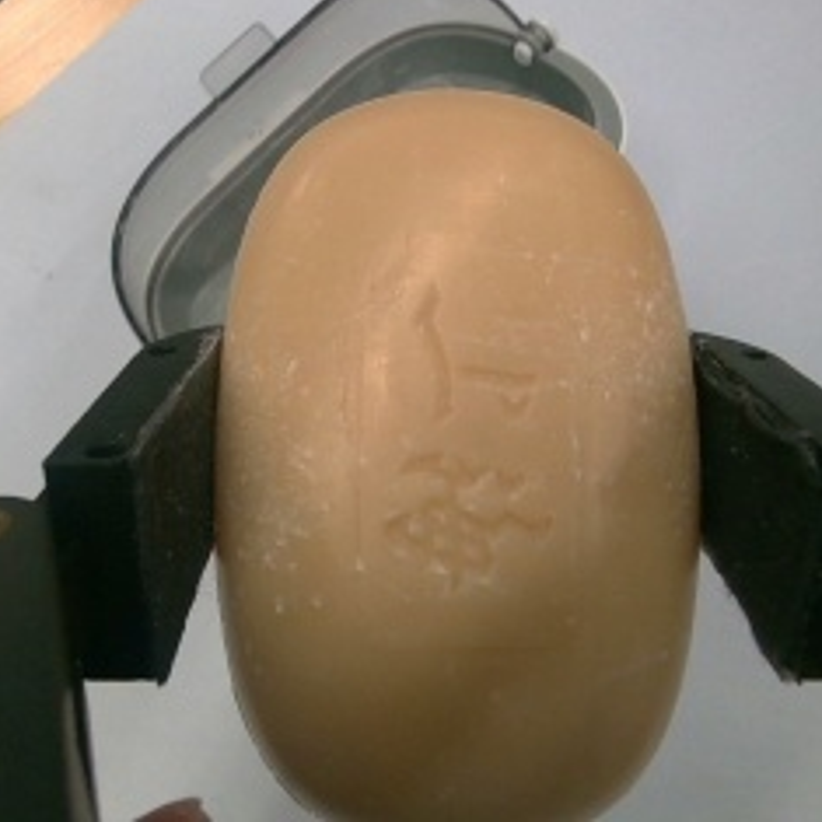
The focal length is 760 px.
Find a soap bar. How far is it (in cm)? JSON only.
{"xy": [456, 407], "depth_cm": 7.6}
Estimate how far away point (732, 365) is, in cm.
9.1
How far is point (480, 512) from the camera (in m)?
0.075
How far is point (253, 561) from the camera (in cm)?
8.0
